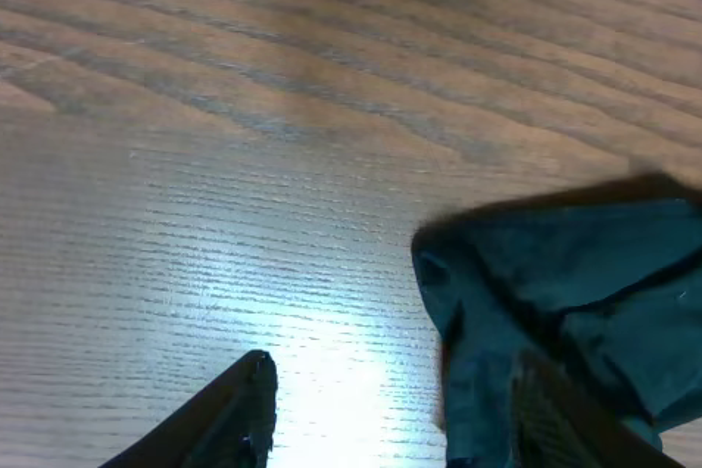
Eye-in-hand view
From the fingertips, the distance to the garment at x=679, y=298 comes to 19.7 centimetres.
